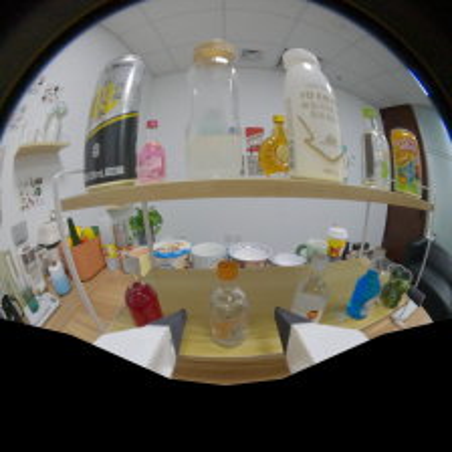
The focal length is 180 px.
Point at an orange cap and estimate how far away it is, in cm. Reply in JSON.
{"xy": [227, 269], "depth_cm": 14.3}
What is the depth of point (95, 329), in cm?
29.6
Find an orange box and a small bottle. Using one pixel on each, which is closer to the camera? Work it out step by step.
Orange box: at (87, 257), depth ≈ 49.8 cm
Small bottle: at (229, 303), depth ≈ 14.3 cm
Depths: 14.3 < 49.8
Closer to the camera: small bottle
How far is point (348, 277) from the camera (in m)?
0.268
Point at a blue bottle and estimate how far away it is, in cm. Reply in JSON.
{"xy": [368, 287], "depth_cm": 15.4}
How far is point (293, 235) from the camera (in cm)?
206.3
